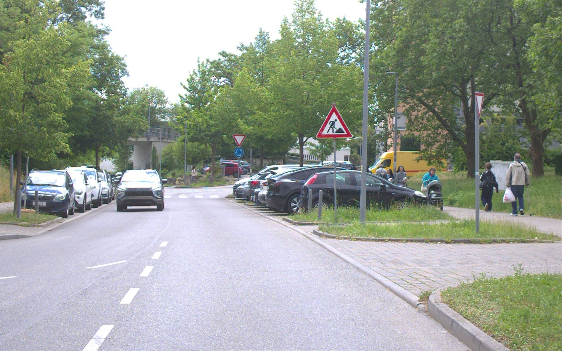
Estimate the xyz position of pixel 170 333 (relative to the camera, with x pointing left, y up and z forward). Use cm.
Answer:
(97, -143, 894)

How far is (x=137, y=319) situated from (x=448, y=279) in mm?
4838

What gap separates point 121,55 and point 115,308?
49.6 meters

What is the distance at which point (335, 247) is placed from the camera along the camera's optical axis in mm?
19131

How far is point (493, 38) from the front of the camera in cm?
5493

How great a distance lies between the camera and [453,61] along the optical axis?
59.7 metres

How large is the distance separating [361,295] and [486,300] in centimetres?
190

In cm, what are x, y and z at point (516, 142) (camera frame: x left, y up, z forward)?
(-1789, 222, 7551)

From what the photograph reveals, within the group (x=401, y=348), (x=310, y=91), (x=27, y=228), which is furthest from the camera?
(x=310, y=91)

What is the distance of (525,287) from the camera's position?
433 inches

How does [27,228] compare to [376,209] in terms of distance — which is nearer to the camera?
[27,228]

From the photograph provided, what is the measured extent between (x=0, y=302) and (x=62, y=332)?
2446 mm

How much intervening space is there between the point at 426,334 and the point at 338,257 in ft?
26.5

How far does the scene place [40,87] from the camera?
28142mm

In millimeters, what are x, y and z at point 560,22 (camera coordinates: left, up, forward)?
(-9269, 4909, 33019)

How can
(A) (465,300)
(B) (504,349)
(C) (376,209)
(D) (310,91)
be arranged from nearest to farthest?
(B) (504,349) → (A) (465,300) → (C) (376,209) → (D) (310,91)

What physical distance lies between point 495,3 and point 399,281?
3559 centimetres

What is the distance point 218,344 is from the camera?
8433mm

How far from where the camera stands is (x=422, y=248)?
18562mm

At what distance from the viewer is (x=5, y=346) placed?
27.7 ft

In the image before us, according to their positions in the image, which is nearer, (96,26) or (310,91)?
(310,91)

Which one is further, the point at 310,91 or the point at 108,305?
the point at 310,91

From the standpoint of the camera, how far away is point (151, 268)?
14836 millimetres
